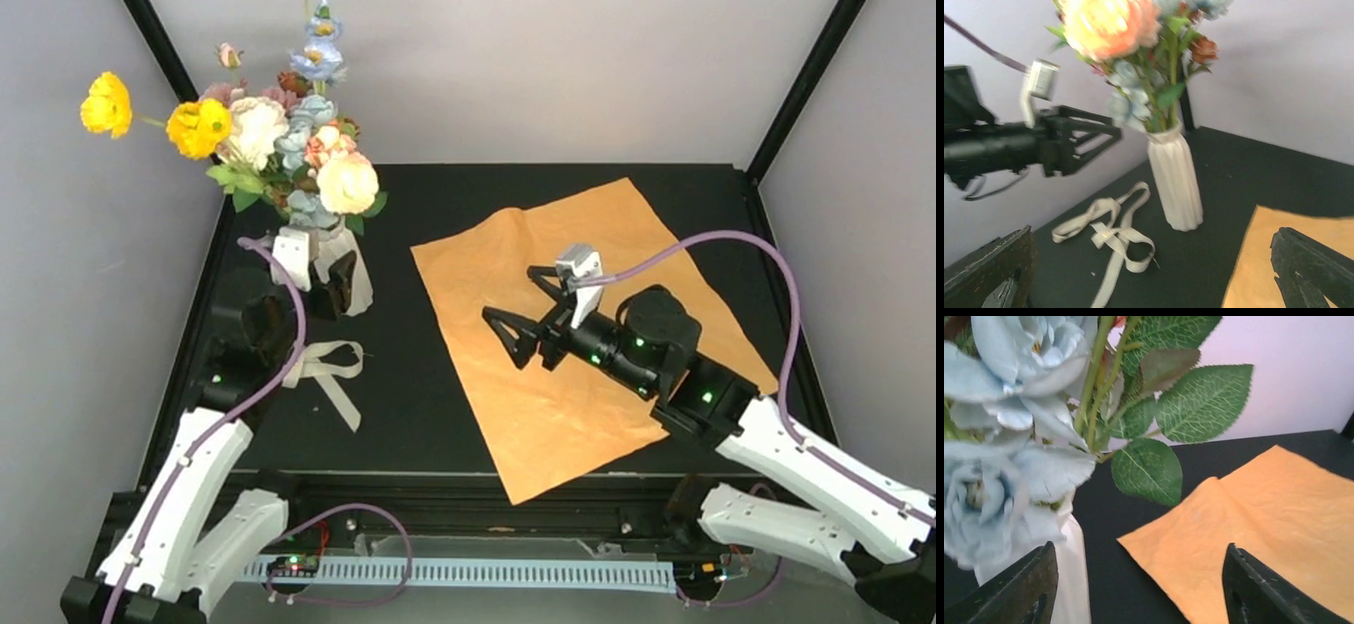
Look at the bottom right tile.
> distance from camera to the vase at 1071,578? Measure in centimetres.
22.7 centimetres
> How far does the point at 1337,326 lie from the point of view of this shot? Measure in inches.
24.7 inches
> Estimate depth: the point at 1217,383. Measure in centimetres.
13.5 centimetres
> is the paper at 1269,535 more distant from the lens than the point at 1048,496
Yes
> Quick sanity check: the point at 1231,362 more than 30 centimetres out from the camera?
Yes
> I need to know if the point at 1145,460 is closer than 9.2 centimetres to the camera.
No
